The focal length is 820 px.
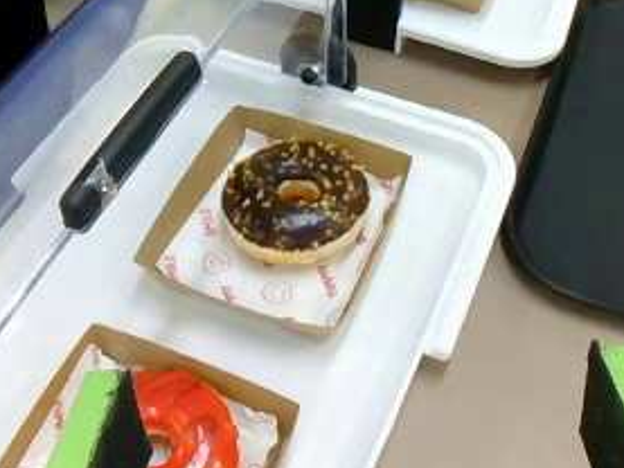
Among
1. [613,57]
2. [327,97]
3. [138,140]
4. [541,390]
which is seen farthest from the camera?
[613,57]

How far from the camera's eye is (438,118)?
559 mm

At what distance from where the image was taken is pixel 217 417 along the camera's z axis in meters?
0.414

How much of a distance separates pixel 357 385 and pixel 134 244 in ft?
0.566

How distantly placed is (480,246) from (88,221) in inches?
10.94

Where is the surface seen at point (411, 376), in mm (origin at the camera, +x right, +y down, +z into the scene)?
(55, 81, 451)

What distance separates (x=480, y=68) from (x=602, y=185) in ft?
0.459

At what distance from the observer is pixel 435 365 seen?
18.77 inches

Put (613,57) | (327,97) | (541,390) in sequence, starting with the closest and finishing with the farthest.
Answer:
1. (541,390)
2. (327,97)
3. (613,57)

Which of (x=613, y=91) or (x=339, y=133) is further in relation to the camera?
(x=613, y=91)

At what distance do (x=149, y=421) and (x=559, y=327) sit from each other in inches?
9.90

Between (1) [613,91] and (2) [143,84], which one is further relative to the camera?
(1) [613,91]

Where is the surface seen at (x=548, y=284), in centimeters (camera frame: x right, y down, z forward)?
(14.8, 3.4, 50.0)

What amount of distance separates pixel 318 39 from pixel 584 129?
0.213 meters

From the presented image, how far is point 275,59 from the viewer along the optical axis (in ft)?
1.982

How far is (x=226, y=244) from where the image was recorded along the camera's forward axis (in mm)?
518

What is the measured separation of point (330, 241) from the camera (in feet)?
1.618

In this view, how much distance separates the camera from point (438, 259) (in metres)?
0.513

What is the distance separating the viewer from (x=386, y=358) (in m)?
0.473

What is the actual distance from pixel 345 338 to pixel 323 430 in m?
0.061

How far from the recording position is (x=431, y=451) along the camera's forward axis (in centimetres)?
44.5

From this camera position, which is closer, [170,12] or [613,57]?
[170,12]

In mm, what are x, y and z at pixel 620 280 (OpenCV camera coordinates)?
(201, 34, 510)
